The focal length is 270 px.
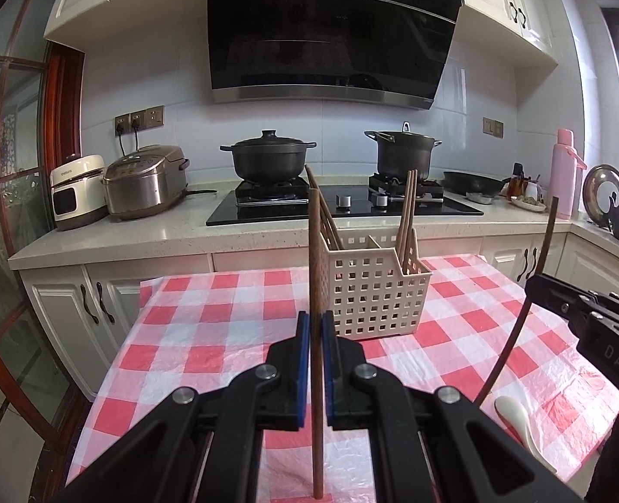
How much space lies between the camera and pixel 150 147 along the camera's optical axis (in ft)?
2.457

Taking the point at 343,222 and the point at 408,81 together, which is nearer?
the point at 343,222

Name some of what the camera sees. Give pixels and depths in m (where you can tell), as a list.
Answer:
- counter (144, 238): 0.533 m
- white lattice utensil basket (378, 290): 0.334 m
- pink flask (564, 177)
- white spoon (519, 424)
- brown wooden chopstick (316, 264): 0.124 m
- checked tablecloth (213, 329): 0.396 m

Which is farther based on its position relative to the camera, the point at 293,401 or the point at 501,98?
the point at 501,98

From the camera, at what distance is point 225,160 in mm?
1023

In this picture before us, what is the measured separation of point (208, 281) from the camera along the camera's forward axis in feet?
1.781

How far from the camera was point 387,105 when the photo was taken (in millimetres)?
1022

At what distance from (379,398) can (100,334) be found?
87.0cm

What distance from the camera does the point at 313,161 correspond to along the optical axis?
1.081m

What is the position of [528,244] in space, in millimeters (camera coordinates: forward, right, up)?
(716, 775, 27)

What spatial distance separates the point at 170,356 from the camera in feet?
1.093

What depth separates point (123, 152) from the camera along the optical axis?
2.985 ft

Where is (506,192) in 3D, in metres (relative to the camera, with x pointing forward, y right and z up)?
(1.024, 0.955, 0.294)

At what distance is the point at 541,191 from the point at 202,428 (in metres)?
1.472

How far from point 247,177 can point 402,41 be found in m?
0.760

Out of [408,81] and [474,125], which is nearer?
[408,81]

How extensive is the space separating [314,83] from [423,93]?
45.8 cm

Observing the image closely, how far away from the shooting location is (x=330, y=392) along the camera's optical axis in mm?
75
